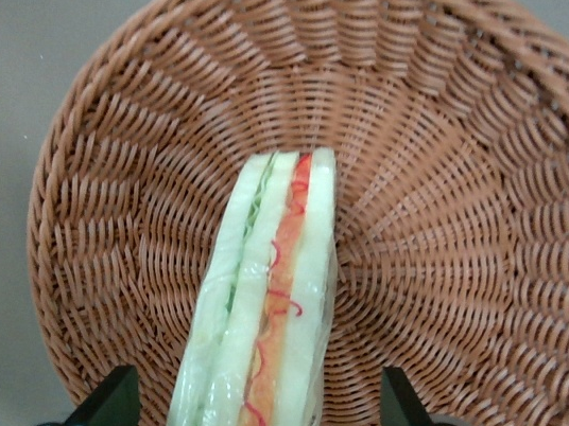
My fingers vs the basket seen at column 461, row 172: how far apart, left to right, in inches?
right: 3.9
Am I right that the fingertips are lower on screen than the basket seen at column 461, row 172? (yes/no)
Yes
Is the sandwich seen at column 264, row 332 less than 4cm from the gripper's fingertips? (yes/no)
Yes
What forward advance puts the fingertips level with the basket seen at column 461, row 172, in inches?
2.5
